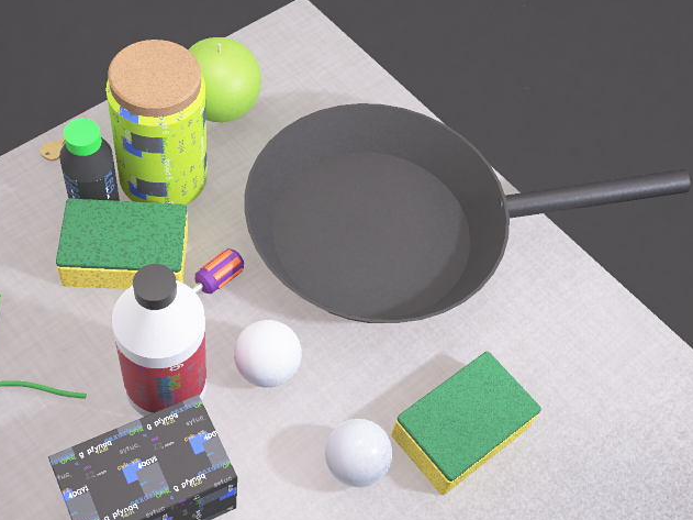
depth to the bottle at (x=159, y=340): 69.2 cm
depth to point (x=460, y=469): 76.1 cm
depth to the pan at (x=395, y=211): 92.8 cm
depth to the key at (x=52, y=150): 92.4 cm
